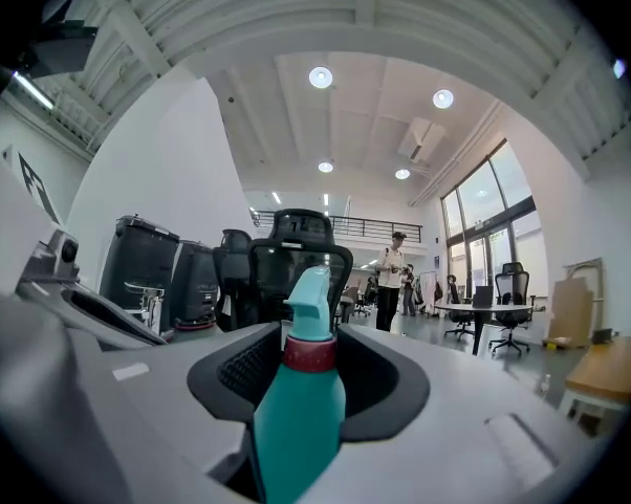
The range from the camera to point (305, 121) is 4.32 meters.
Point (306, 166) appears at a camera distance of 6.16 meters.
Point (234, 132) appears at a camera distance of 4.61 meters.
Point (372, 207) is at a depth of 6.15 meters.
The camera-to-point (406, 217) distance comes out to 5.85 meters.
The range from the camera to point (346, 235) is 5.95 meters.
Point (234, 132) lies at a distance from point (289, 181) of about 2.92 meters.
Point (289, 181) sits 6.21 meters from the camera.
